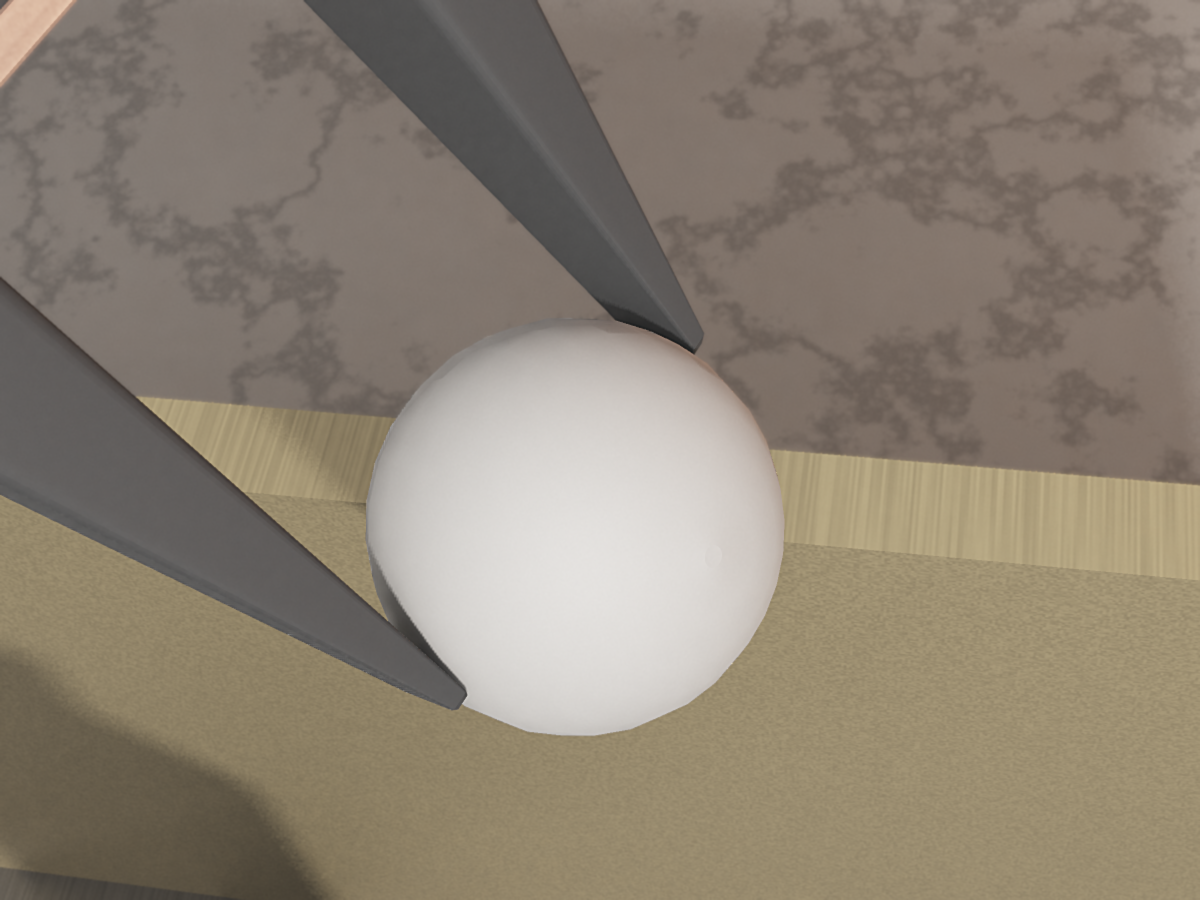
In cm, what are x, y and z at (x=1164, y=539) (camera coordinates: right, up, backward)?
(10.2, -1.6, -31.8)

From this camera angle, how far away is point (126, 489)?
221 millimetres

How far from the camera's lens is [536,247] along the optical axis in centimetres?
164.5

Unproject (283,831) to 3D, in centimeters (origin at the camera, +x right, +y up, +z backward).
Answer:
(-9.1, -11.0, -50.9)

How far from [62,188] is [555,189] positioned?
1588 mm

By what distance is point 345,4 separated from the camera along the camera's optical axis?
0.253 meters

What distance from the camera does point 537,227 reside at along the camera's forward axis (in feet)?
0.919

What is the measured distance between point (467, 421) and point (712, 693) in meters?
0.145

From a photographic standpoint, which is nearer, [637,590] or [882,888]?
[637,590]

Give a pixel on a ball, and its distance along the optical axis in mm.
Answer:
(576,525), 250 mm

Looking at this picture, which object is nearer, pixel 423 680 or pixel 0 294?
pixel 0 294

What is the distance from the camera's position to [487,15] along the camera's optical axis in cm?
24.7

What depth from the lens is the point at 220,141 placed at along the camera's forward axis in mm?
1762

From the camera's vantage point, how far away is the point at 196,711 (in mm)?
443

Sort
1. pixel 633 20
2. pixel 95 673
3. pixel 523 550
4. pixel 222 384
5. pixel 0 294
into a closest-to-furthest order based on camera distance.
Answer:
1. pixel 0 294
2. pixel 523 550
3. pixel 95 673
4. pixel 222 384
5. pixel 633 20

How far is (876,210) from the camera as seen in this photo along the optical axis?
163.0 cm

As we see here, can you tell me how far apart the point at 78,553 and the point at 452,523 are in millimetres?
153
